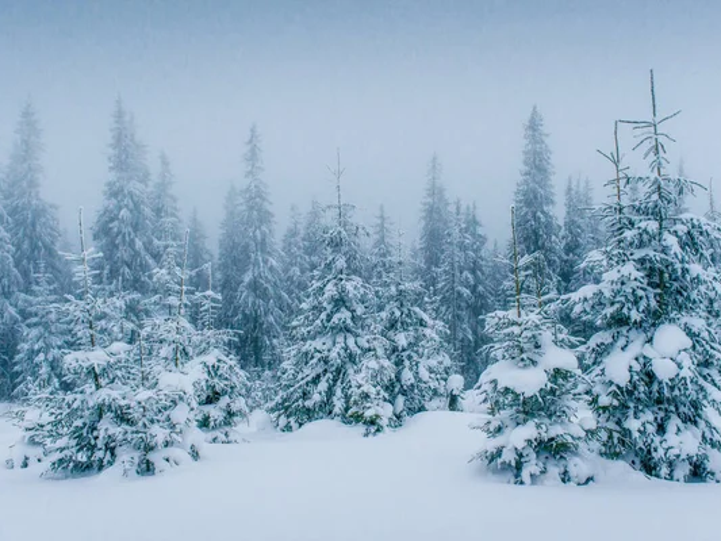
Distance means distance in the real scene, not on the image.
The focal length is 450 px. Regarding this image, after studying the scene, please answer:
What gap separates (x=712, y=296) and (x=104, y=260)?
98.6 ft

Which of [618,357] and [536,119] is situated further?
[536,119]

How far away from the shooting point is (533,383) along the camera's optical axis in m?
7.98

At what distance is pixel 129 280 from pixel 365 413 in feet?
63.5

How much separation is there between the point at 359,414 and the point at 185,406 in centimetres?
674

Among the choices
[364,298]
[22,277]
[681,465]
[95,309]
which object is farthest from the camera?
[22,277]

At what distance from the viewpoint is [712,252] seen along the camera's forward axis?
29.2ft

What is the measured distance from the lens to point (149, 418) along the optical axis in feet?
32.3

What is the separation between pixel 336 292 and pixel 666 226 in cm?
1060

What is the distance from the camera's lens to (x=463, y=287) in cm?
3390

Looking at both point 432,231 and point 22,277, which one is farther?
point 432,231

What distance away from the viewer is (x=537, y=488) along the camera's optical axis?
7.80 metres

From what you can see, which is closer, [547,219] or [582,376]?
[582,376]

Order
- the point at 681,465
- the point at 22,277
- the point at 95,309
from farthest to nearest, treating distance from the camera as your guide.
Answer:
the point at 22,277, the point at 95,309, the point at 681,465

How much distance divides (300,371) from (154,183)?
81.6ft

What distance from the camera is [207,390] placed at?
46.7 feet

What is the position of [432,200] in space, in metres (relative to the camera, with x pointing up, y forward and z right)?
(6.19, 39.74, 6.39)

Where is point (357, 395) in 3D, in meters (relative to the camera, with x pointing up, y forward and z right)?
(-4.25, 15.25, -0.08)

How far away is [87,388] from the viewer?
30.8ft

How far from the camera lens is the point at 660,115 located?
949 centimetres

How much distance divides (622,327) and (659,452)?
233 cm

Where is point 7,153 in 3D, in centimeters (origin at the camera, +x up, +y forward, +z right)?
(852, 3310, -2569)

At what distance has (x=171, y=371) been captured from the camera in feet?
37.3
